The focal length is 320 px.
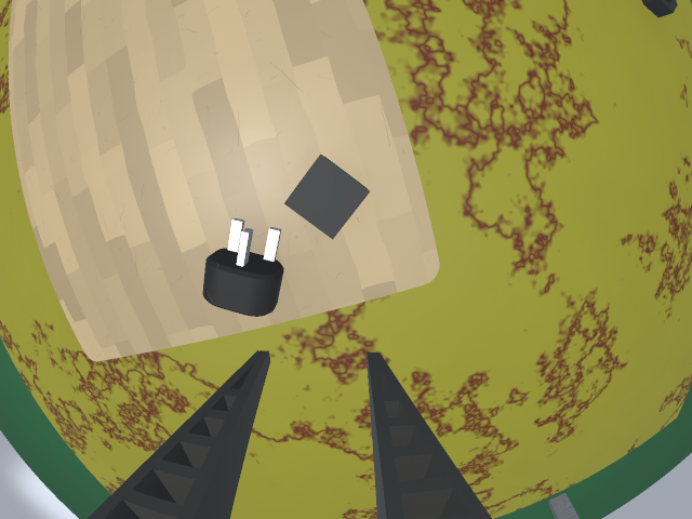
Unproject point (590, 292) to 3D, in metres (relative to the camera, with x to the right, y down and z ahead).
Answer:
(0.187, 0.025, 0.192)

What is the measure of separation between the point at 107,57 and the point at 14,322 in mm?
296

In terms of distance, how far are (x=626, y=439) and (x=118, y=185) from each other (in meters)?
0.604

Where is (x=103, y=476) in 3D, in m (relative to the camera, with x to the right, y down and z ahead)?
(-0.338, 0.302, 0.276)

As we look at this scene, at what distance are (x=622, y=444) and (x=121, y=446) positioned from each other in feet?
2.031

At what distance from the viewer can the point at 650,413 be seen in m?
0.243

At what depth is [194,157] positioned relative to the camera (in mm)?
168

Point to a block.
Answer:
(327, 196)

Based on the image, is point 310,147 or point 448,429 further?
point 448,429

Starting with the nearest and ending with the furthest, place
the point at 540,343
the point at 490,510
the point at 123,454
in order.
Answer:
1. the point at 540,343
2. the point at 123,454
3. the point at 490,510

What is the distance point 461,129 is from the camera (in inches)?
6.43

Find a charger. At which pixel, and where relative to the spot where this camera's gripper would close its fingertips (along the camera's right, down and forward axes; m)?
[243,276], offset (-0.040, -0.027, 0.041)

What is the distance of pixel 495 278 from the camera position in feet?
0.619

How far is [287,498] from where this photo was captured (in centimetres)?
25.8

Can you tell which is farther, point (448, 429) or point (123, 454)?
point (123, 454)

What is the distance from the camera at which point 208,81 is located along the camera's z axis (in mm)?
155

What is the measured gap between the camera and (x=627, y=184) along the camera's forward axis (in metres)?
0.168

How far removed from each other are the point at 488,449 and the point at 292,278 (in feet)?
0.774

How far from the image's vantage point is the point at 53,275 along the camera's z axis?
0.624 feet
